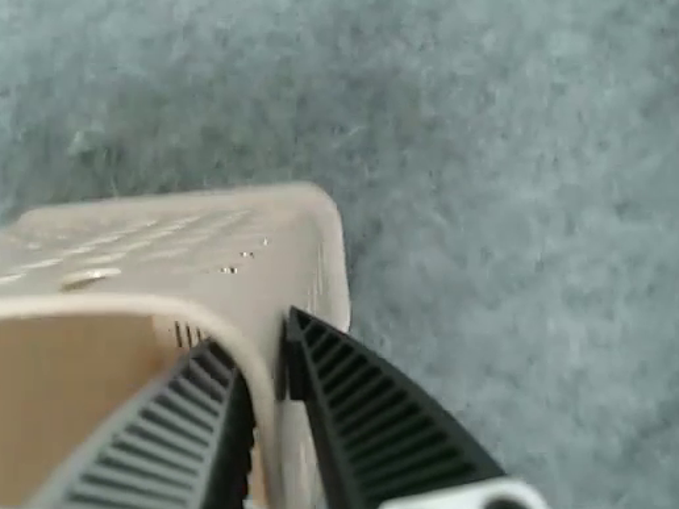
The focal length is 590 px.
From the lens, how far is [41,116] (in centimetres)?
29.9

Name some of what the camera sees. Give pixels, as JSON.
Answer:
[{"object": "basket", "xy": [179, 246]}]

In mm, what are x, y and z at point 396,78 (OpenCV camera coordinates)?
(28, -87, 294)

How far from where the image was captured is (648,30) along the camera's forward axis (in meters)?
0.285

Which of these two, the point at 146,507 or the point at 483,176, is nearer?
the point at 146,507

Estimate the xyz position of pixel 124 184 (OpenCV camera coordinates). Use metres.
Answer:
(-0.106, -0.034, 0.292)

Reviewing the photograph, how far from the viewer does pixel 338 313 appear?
0.289 m

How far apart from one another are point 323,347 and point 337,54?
21.1 centimetres

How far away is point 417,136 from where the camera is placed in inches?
11.56

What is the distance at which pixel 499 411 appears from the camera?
11.31 inches

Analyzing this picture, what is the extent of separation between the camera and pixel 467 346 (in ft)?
0.946

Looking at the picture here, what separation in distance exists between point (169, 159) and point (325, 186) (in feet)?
0.256

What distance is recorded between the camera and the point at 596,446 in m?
0.285

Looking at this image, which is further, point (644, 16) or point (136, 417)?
point (644, 16)

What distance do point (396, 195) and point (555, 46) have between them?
0.338ft

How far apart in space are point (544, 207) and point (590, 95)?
2.27 inches

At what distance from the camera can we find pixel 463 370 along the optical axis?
28.9cm
